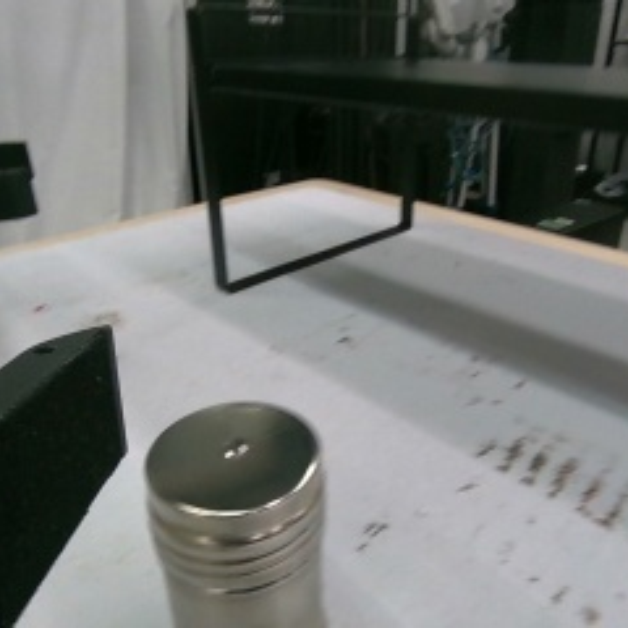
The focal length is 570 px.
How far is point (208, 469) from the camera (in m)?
0.125
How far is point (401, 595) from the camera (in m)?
0.186
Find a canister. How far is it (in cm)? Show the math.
Position in the image: (234, 514)
Endpoints: (151, 516), (323, 513)
Apparent size = √((323 - 151)² + (516 - 513)²) = 172 px
True size ≈ 3.7 cm
Depth = focal length × true size / apparent size = 570 × 3.7 / 172 = 12.3 cm
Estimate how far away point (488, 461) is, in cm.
24.4
